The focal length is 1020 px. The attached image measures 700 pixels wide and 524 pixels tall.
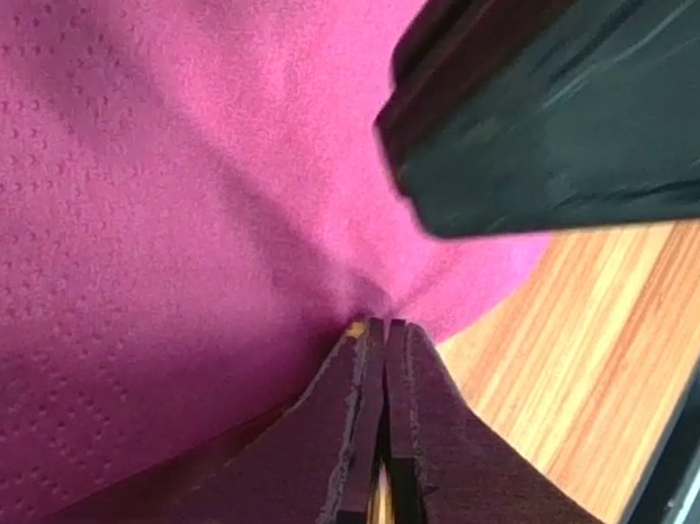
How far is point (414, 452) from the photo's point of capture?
0.094 metres

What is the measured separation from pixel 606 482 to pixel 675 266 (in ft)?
0.202

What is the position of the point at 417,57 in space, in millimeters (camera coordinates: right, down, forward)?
(5, -16, 78)

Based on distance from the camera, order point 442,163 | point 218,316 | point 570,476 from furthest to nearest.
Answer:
point 570,476, point 218,316, point 442,163

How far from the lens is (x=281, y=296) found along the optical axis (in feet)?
0.431

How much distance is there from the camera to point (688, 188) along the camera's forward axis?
0.075 meters

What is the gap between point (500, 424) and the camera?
0.206 m

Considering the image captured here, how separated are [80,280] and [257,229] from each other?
0.025m

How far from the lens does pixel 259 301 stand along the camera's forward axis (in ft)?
0.420

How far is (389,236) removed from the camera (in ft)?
0.479

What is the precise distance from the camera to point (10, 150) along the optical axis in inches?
3.71

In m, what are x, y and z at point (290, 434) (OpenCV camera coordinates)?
(-0.006, 0.017, 0.100)

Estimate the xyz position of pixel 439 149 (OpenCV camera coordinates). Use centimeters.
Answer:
(0.6, -0.8, 7.3)

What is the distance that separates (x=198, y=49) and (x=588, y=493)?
0.627 feet

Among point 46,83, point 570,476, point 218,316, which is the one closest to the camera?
point 46,83

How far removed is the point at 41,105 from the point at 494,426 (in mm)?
132

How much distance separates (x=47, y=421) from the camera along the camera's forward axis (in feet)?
0.355

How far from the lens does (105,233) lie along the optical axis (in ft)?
0.348

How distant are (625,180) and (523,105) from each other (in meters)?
0.011

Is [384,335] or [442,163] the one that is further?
[384,335]

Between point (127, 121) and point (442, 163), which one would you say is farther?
point (127, 121)

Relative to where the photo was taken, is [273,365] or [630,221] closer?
[630,221]

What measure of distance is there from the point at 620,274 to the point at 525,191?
0.531 feet
